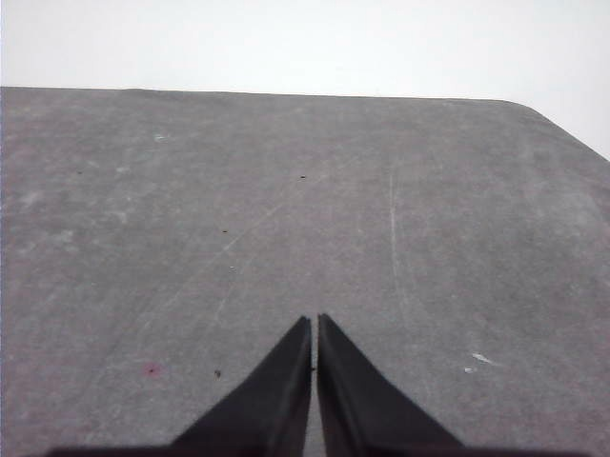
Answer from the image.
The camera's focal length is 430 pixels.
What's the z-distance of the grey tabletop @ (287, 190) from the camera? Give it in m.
That's 0.427 m.
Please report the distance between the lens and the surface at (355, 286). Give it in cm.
Somewhere near 31.4 cm.
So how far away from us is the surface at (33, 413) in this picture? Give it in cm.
The camera is 21.9 cm from the surface at (33, 413).
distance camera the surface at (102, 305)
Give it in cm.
Its depth is about 28.5 cm.
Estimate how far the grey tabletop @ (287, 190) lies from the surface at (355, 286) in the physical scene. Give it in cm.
Straight line: 14.9 cm.
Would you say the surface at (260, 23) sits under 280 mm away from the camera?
Nope
